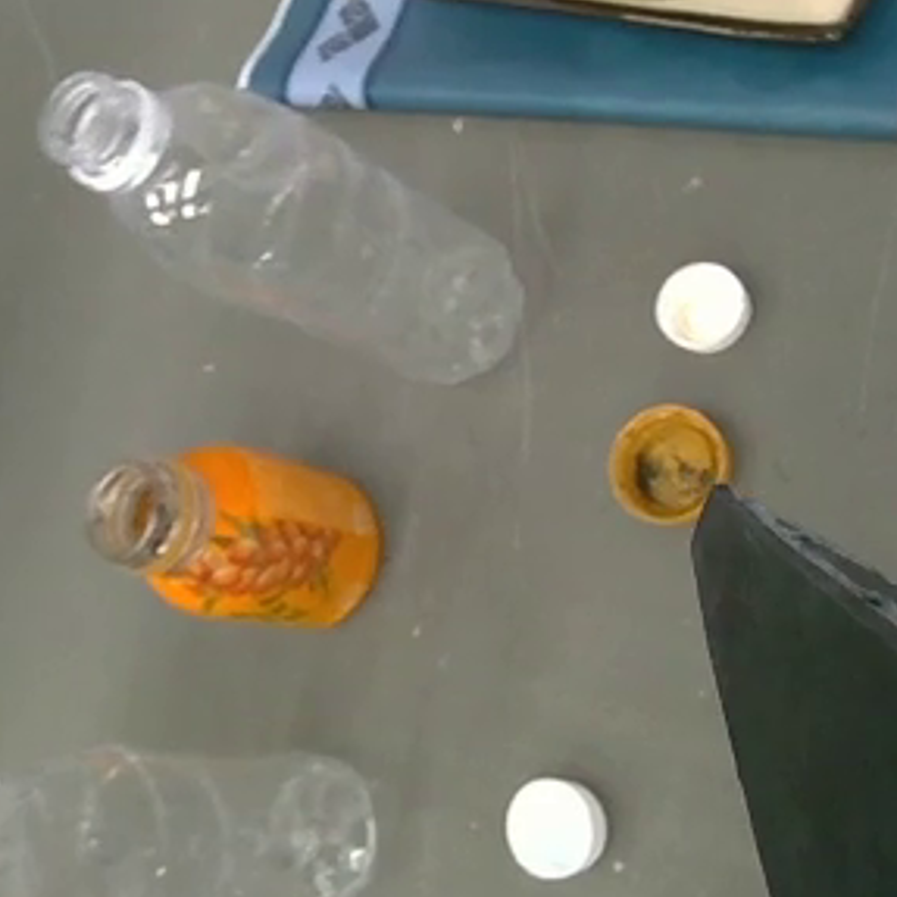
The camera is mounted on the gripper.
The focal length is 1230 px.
Question: the bottle at 245,198 how wide
a) 2 centimeters
b) 3 centimeters
c) 6 centimeters
d) 10 centimeters
Answer: c) 6 centimeters

Question: Tell me how wide the white cap at 557,826 is.
a) 15 centimeters
b) 5 centimeters
c) 3 centimeters
d) 9 centimeters
Answer: c) 3 centimeters

Question: What depth does the camera see the bottle at 245,198 at?
a) 17 centimeters
b) 36 centimeters
c) 76 centimeters
d) 8 centimeters
Answer: b) 36 centimeters

Question: From the white cap at 557,826, how far is the bottle at 245,198?
a) 14 centimeters
b) 23 centimeters
c) 8 centimeters
d) 5 centimeters
Answer: b) 23 centimeters

